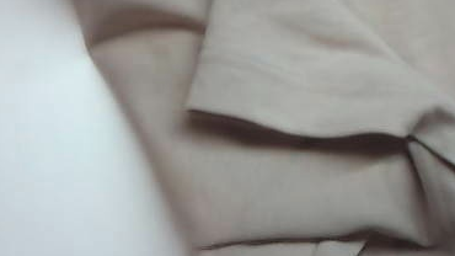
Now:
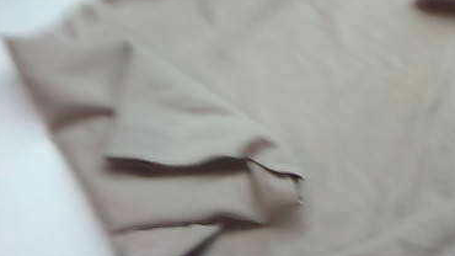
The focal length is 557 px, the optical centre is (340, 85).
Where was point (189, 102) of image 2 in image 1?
[320, 27]
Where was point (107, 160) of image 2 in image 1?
[190, 113]
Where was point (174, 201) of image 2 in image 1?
[292, 193]
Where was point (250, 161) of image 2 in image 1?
[414, 142]
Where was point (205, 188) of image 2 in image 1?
[341, 177]
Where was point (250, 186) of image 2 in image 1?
[411, 182]
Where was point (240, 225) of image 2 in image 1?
[390, 244]
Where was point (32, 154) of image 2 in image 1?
[59, 79]
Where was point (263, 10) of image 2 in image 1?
out of view
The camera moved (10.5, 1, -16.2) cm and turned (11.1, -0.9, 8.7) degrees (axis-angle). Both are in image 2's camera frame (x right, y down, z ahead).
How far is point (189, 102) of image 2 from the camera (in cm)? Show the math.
Same point in image 1: (320, 27)
Lens distortion: small
Corrected for the turn = (320, 27) rotated by (-11.1, 0.9, -8.7) degrees = (328, 138)
Shift in x = 328 - 189 = 139 px
Pixels from centre = 328 - 340 = -12 px
Depth = (focal length * move right - pixels from centre * move ahead) / shift = (557 * 10.5 - (-12) * (-16.2)) / 139 = (5848.5 - 194.4) / 139 = 5654.1 / 139 = 40.7 cm
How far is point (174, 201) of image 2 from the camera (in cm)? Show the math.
Same point in image 1: (292, 193)
Lens distortion: small
Corrected for the turn = (292, 193) rotated by (-11.1, 0.9, -8.7) degrees = (325, 316)
Shift in x = 325 - 174 = 151 px
Pixels from centre = 325 - 340 = -15 px
Depth = (focal length * move right - pixels from centre * move ahead) / shift = (557 * 10.5 - (-15) * (-16.2)) / 151 = (5848.5 - 243) / 151 = 5605.5 / 151 = 37.1 cm
